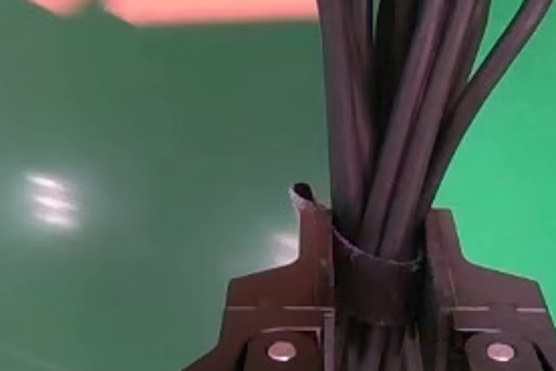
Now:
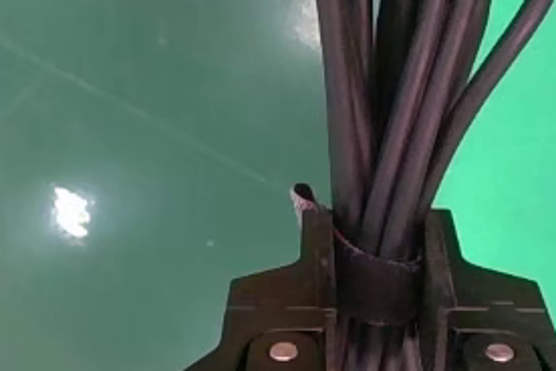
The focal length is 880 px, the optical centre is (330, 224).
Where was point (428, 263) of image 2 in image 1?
on the gripper
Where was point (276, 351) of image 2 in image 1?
on the gripper
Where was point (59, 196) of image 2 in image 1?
out of view
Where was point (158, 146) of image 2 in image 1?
out of view
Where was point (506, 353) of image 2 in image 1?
on the gripper
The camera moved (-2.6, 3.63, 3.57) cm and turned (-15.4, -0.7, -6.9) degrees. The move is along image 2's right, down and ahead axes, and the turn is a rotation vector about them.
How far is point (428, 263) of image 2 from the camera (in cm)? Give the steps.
Match in image 1: it moves with the camera, so can't triangulate
Estimated depth ~ 14.8 cm
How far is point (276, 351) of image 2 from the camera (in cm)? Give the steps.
Match in image 1: it moves with the camera, so can't triangulate
Estimated depth ~ 12.2 cm
